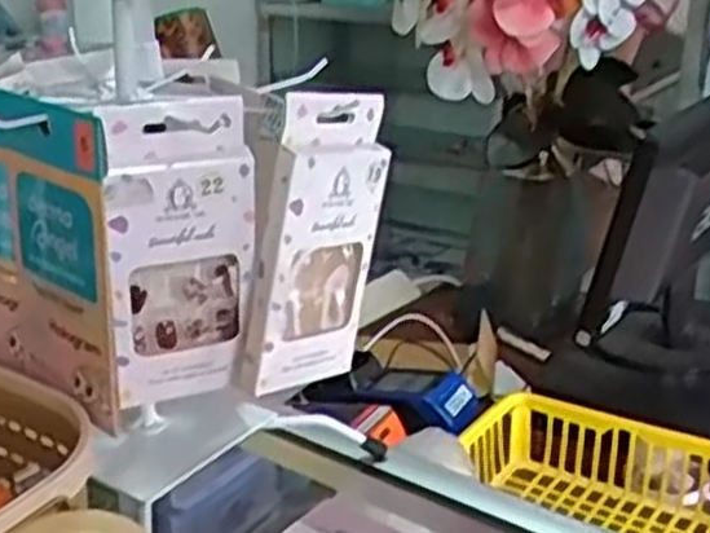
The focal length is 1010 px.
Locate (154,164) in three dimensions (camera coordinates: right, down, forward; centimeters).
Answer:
(-8.7, -4.4, 43.5)

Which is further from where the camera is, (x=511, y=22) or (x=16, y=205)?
(x=511, y=22)

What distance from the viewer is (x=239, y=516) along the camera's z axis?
2.504ft

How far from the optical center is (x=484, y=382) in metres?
1.150

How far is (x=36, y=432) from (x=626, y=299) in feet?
2.259

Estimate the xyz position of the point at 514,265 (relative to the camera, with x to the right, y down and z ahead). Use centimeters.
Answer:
(20.4, -0.1, 131.3)

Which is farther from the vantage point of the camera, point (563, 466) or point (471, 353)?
point (471, 353)

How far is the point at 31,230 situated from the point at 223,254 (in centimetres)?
8.6

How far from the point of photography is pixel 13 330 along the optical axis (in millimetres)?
490

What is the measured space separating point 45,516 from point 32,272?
0.121m

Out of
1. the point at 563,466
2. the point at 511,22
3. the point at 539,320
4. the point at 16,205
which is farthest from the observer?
the point at 539,320

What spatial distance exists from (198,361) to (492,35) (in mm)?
770

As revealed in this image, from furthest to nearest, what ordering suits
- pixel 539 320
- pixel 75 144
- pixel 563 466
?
1. pixel 539 320
2. pixel 563 466
3. pixel 75 144

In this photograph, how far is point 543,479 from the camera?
994 millimetres

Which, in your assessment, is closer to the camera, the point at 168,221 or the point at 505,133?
the point at 168,221

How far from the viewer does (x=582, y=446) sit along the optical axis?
3.248 feet

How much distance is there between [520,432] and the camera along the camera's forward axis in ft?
3.338

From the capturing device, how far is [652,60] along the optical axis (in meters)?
2.553

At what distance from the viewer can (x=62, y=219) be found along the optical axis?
427 mm

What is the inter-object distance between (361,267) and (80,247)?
14.5cm

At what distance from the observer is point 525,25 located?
3.638 ft

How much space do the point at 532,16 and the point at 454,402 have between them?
16.68 inches

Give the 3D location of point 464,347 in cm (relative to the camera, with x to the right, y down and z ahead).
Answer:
(13.2, 9.7, 122.3)
